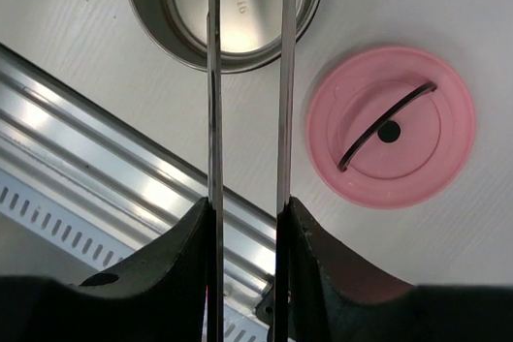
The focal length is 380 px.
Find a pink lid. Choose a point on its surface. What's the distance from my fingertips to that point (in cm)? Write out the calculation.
Where the fingertips would meet: pixel (248, 200), depth: about 14.9 cm
Pink lid: pixel (405, 164), depth: about 28.6 cm
Forward = object depth - fingertip depth = 28.6 - 14.9 = 13.7 cm
Right of the fingertips: about 11.5 cm
Down from the fingertips: about -0.8 cm
Distance = sqrt(forward^2 + right^2 + down^2) = sqrt(13.7^2 + 11.5^2 + (-0.8)^2) = 17.9 cm
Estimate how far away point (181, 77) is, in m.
0.302
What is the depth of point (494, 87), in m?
0.280
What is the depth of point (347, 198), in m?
0.300
